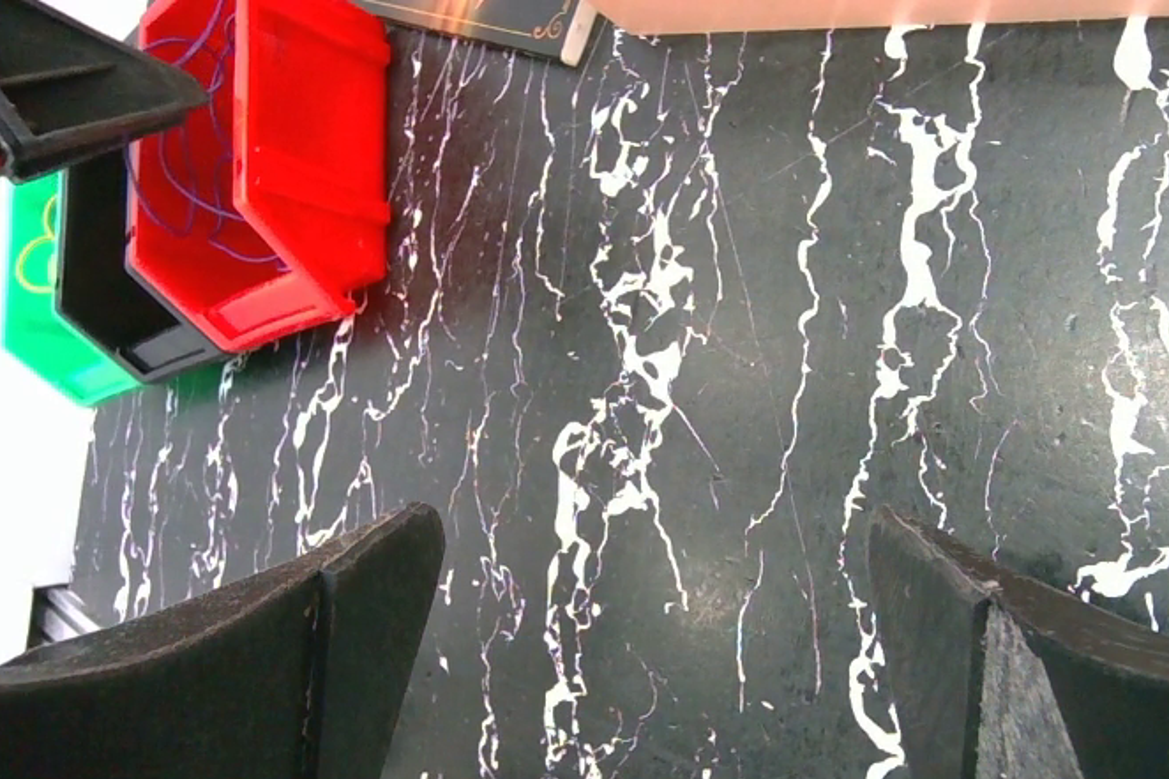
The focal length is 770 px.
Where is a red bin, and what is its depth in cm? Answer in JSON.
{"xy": [258, 184], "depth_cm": 33.3}
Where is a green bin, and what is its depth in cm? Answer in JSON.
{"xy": [45, 343], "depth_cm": 54.6}
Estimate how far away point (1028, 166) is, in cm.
21.4
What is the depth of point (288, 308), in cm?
38.5
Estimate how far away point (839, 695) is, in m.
0.235
